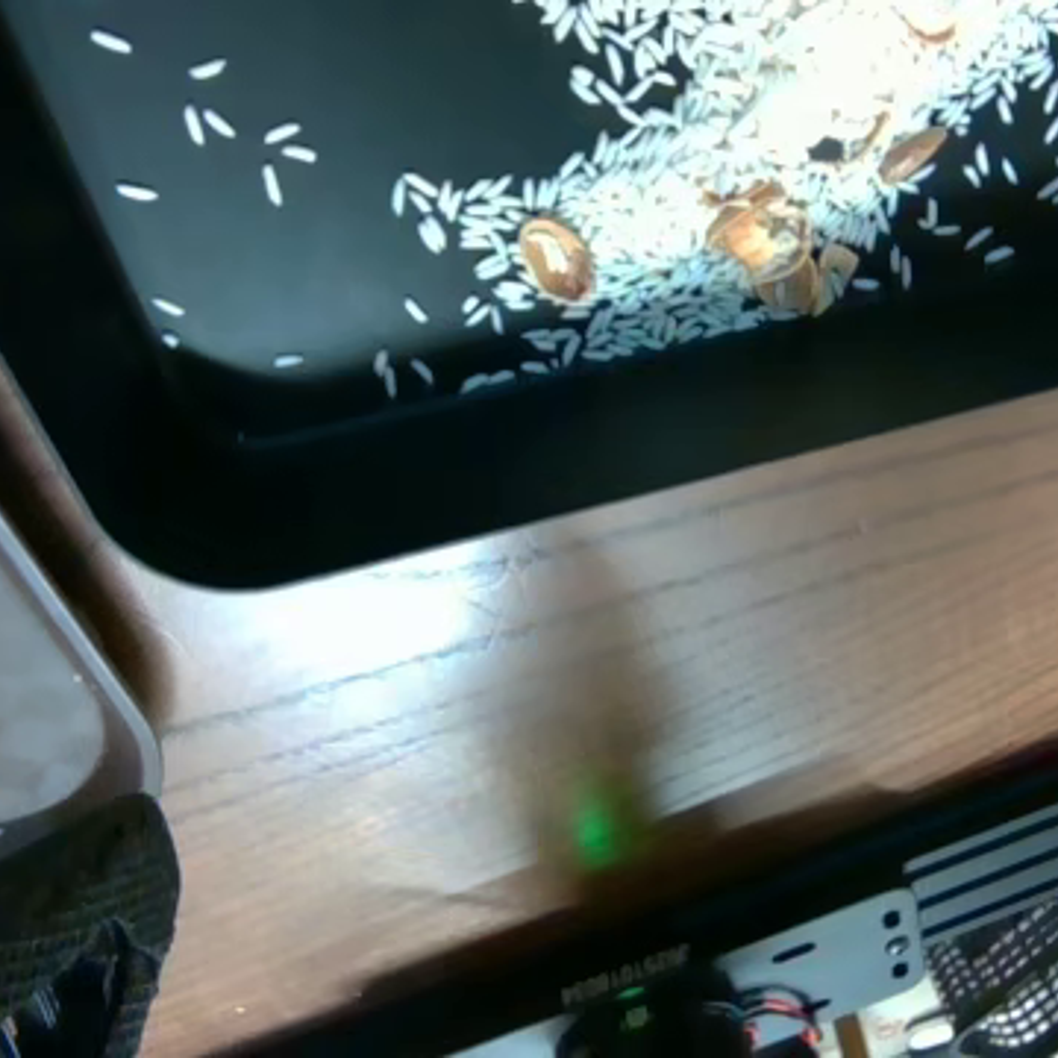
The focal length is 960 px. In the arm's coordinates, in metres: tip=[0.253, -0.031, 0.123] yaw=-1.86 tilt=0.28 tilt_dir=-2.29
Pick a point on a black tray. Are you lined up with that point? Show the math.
Black tray: pixel (263, 474)
Where the gripper would land: (469, 371)
Gap right in the image ≈ -0.045 m
Gap up in the image ≈ -0.017 m
Image right, in the arm's axes = (cos(yaw), sin(yaw)) = (cos(-1.86), sin(-1.86)) = (-0.285, -0.958)
Image up, in the arm's axes = (-sin(yaw), cos(yaw)) = (0.958, -0.285)
Move = gap right * image right + gap up * image up = -0.045 * (-0.285, -0.958) + (-0.017) * (0.958, -0.285) = (-0.003, 0.048) m
New position = tip + move = (0.253, -0.031) + (-0.003, 0.048) = (0.250, 0.017) m
Distance to move = sqrt((-0.003)^2 + 0.048^2) = 0.048 m
Lined up (within 0.02 m)? 0.048 >= 0.02, so no
